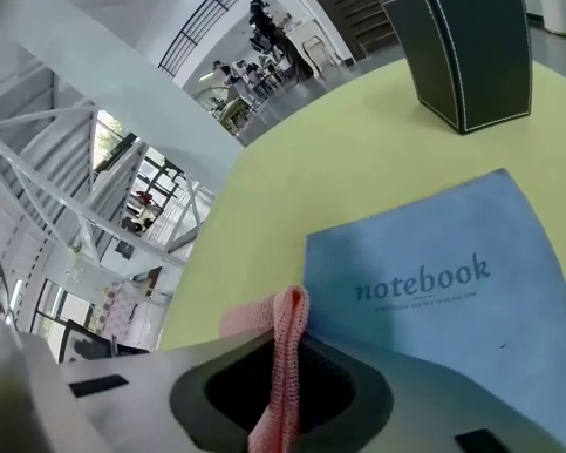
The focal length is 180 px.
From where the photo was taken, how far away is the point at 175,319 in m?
0.232

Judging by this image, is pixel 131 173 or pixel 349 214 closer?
pixel 349 214

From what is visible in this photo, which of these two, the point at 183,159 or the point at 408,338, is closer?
the point at 408,338

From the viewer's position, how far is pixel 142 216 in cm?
458.9

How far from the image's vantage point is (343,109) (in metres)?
0.246

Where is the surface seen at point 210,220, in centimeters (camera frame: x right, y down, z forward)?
(-14.6, -1.4, 34.6)

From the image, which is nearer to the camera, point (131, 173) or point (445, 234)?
point (445, 234)

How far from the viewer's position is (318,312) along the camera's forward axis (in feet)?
0.326

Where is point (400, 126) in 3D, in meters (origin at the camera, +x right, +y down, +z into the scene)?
(0.120, -0.106, 0.154)

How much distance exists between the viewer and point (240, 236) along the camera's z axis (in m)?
0.233

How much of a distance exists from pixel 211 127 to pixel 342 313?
1.017 m

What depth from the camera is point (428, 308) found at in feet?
0.211

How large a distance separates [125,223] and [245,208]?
6.039 metres

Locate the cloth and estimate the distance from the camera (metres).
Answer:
(278, 381), 0.070 metres

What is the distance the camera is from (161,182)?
454.0cm

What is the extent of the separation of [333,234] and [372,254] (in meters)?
0.033

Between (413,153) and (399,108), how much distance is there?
0.089 metres

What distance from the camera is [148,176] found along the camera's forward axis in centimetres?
528.1
